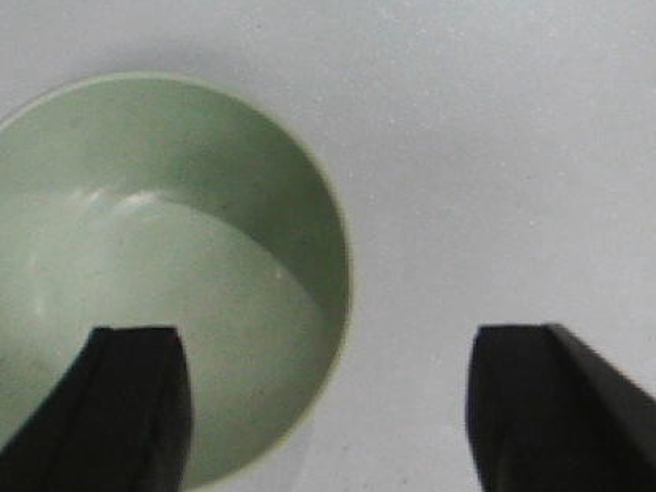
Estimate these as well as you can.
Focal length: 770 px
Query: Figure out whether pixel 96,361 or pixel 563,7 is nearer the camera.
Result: pixel 96,361
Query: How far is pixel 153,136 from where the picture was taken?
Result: 260 mm
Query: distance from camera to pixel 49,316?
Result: 265 mm
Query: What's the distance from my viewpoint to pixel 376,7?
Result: 295 mm
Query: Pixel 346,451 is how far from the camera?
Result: 280 mm
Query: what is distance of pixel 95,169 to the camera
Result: 259 mm
